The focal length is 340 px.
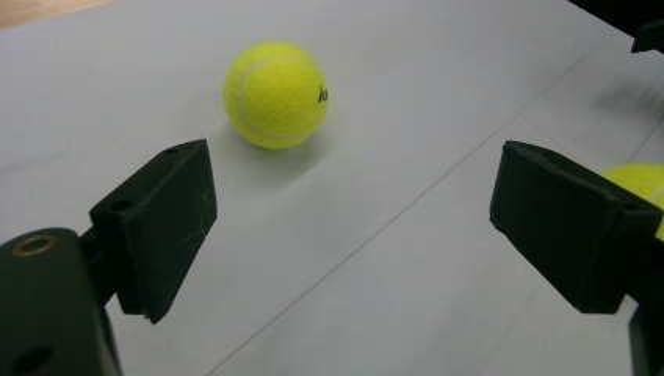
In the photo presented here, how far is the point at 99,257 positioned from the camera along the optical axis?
6.5 centimetres

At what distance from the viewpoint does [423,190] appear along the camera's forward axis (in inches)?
9.42

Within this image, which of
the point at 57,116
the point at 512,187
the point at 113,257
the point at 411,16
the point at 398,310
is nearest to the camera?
the point at 113,257

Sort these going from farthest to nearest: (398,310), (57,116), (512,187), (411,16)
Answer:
1. (411,16)
2. (57,116)
3. (398,310)
4. (512,187)

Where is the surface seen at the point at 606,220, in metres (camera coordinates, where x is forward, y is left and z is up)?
(0.066, -0.054, -0.006)

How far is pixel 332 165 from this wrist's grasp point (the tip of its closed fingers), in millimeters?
130

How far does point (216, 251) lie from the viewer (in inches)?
7.55

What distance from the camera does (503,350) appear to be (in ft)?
0.625

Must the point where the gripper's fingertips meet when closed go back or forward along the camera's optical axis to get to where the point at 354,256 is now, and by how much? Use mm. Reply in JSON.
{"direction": "forward", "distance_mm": 97}

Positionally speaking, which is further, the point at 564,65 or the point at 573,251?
the point at 564,65

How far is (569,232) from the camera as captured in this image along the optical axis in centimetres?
7.4

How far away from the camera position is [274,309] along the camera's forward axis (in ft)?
0.595

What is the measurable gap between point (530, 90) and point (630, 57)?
174 mm

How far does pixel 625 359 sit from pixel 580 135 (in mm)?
185

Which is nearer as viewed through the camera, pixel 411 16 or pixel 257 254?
pixel 257 254

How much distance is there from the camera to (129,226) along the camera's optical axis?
6.4 cm

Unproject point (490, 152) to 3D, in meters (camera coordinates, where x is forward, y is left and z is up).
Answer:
(0.270, -0.126, 0.028)

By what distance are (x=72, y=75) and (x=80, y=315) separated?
0.264 meters

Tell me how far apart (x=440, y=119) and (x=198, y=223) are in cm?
23.7

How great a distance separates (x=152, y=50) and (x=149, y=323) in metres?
0.210

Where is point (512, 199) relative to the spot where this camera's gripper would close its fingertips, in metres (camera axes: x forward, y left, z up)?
(-0.018, -0.043, -0.008)

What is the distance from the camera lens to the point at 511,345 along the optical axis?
0.193 m

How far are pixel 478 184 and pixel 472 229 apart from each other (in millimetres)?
40

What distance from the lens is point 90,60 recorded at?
0.834 feet

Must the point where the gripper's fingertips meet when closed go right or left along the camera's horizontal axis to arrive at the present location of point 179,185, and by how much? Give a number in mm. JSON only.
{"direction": "left", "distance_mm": 41}

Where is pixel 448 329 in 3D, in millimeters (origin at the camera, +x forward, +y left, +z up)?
(191, -66, -80)

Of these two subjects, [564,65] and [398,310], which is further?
[564,65]
